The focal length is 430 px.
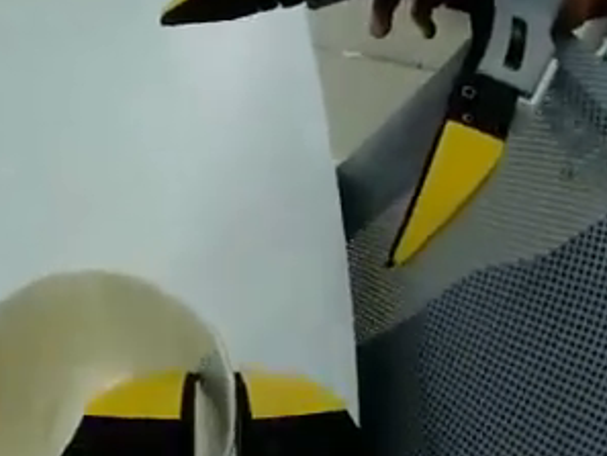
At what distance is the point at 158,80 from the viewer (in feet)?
1.03

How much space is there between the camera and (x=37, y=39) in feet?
1.04

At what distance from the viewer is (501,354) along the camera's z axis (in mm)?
200

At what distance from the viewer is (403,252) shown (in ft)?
0.45

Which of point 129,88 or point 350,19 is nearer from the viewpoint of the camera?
point 129,88

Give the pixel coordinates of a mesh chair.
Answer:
(546, 354)

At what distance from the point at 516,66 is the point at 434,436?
18.1 cm

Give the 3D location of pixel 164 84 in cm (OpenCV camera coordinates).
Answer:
(-10.8, -11.2, 31.4)

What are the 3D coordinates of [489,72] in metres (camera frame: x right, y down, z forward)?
(0.067, -0.050, 0.135)

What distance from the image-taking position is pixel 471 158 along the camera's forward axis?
133 millimetres

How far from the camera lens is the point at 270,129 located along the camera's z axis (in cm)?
31.0

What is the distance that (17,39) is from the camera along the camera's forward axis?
31.0 cm

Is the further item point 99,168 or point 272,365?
point 99,168

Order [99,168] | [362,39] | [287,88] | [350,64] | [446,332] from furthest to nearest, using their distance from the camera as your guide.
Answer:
[362,39] → [350,64] → [287,88] → [99,168] → [446,332]

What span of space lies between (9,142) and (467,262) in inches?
11.78

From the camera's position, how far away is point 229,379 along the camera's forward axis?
11.3 cm

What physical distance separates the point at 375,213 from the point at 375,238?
0.02 meters

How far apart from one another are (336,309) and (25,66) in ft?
1.02
